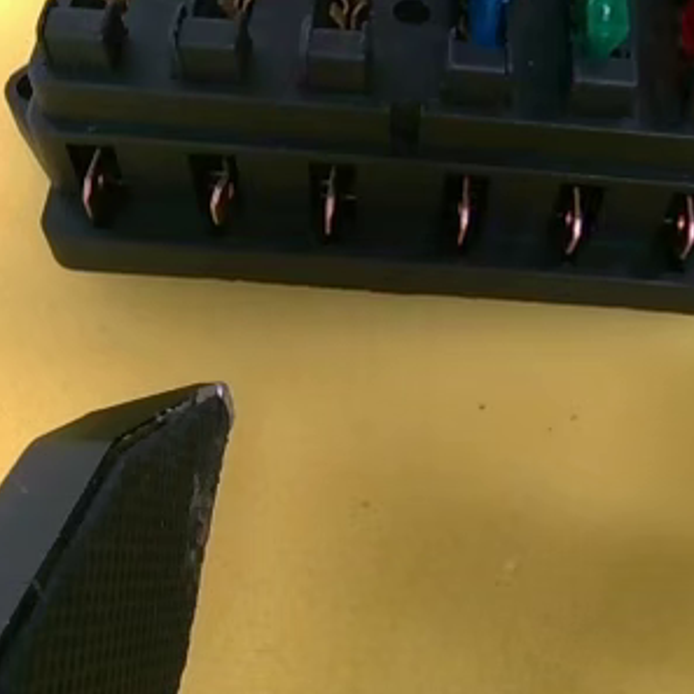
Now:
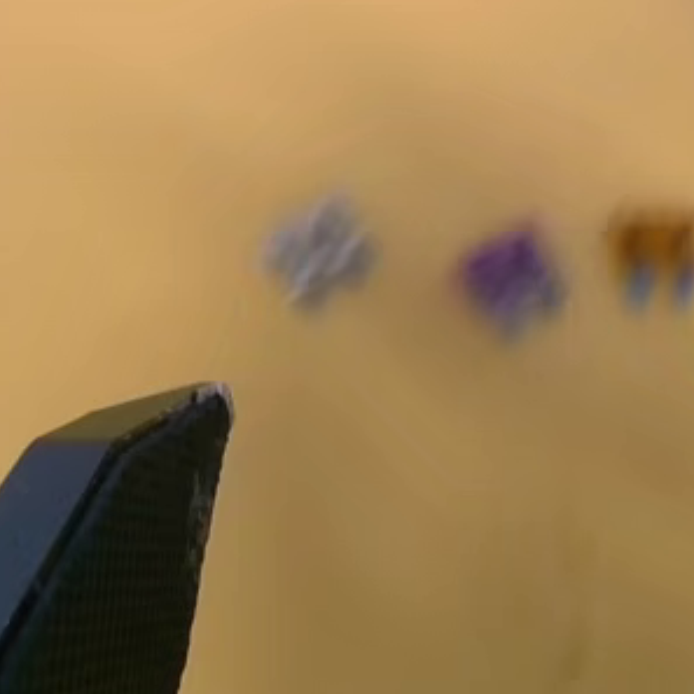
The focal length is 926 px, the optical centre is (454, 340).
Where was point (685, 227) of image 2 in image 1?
out of view
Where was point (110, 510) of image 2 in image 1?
on the gripper
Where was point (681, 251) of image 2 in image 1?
out of view
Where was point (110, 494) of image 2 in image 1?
on the gripper
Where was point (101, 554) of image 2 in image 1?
on the gripper
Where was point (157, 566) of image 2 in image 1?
on the gripper
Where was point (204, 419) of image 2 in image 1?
on the gripper
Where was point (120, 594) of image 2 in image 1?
on the gripper
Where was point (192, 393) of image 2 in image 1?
on the gripper
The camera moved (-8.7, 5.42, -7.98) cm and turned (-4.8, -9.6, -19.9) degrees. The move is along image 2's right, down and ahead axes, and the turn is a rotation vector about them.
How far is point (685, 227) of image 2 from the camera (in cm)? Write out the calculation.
In image 1: out of view, so can't triangulate
Depth ≈ 20.1 cm
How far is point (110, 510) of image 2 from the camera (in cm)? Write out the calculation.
In image 1: it moves with the camera, so can't triangulate
Depth ≈ 7.0 cm
